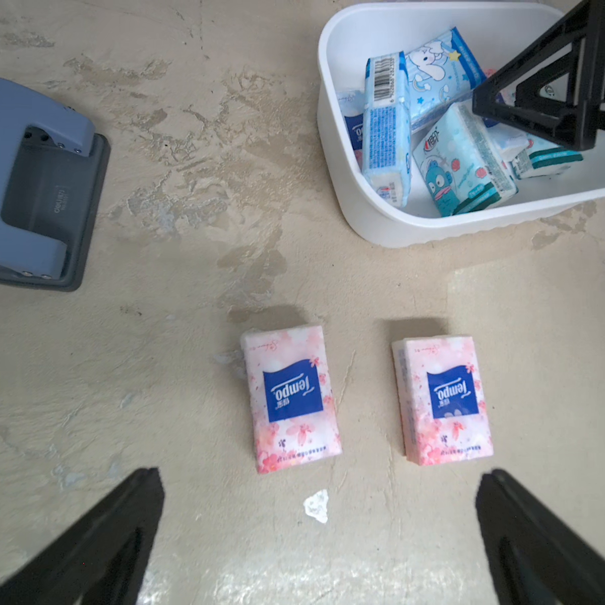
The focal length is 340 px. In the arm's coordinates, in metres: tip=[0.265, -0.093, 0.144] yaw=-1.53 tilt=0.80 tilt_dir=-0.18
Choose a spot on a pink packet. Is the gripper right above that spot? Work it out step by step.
Pink packet: pixel (290, 385)
Where the gripper would land: (283, 446)
Error right in the picture ≈ 0.002 m
Error up in the picture ≈ 0.030 m
Picture right, in the arm's axes = (cos(yaw), sin(yaw)) = (cos(-1.53), sin(-1.53)) = (0.041, -0.999)
Picture up, in the arm's axes = (-sin(yaw), cos(yaw)) = (0.999, 0.041)
Move = error right × picture right + error up × picture up = 0.002 × (0.041, -0.999) + 0.030 × (0.999, 0.041) = (0.030, -0.001) m
Goal = tip + move = (0.265, -0.093) + (0.030, -0.001) = (0.295, -0.094) m
Distance to move = √(0.030² + (-0.001)²) = 0.030 m
Lined up (within 0.02 m)? 0.030 ≥ 0.02, so no
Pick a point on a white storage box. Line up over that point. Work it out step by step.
White storage box: pixel (367, 30)
Where the gripper would land: (283, 446)
Error right in the picture ≈ 0.051 m
Error up in the picture ≈ 0.270 m
Picture right, in the arm's axes = (cos(yaw), sin(yaw)) = (cos(-1.53), sin(-1.53)) = (0.041, -0.999)
Picture up, in the arm's axes = (-sin(yaw), cos(yaw)) = (0.999, 0.041)
Move = error right × picture right + error up × picture up = 0.051 × (0.041, -0.999) + 0.270 × (0.999, 0.041) = (0.272, -0.040) m
Goal = tip + move = (0.265, -0.093) + (0.272, -0.040) = (0.537, -0.133) m
Distance to move = √(0.272² + (-0.040)²) = 0.275 m
Lined up to begin with (within 0.02 m)? 0.275 ≥ 0.02, so no
